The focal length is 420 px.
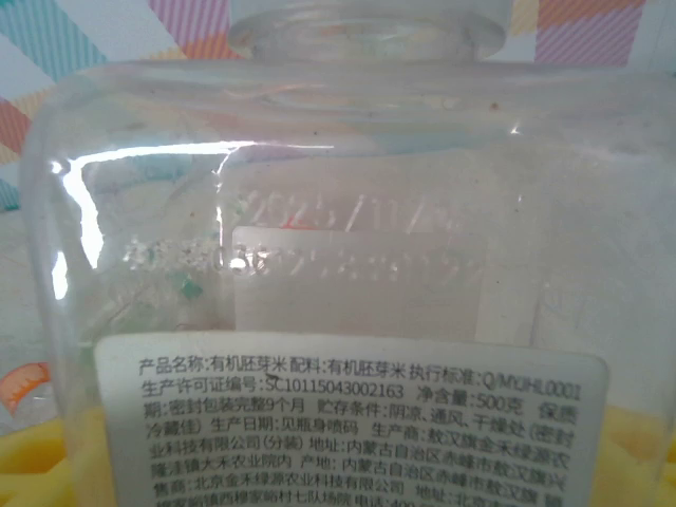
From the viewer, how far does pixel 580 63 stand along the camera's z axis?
0.419 metres

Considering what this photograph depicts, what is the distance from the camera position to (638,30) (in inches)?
15.29

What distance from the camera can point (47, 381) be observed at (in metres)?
0.440

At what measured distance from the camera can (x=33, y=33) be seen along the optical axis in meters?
0.432

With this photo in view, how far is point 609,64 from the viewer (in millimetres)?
417

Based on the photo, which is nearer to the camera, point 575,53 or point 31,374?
point 575,53

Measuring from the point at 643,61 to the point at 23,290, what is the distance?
820 millimetres

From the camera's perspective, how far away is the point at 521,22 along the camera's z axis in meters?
0.389

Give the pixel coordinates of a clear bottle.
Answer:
(338, 264)

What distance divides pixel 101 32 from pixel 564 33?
0.462 m

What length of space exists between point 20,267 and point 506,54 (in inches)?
28.29

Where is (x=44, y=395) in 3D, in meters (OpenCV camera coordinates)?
(-0.297, 0.145, 0.424)

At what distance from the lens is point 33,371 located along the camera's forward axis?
1.470 ft

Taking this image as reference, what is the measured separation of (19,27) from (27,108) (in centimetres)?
12.8

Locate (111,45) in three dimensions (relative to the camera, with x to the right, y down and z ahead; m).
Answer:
(-0.237, -0.223, 0.439)

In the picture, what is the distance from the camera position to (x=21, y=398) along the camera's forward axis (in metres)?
0.424
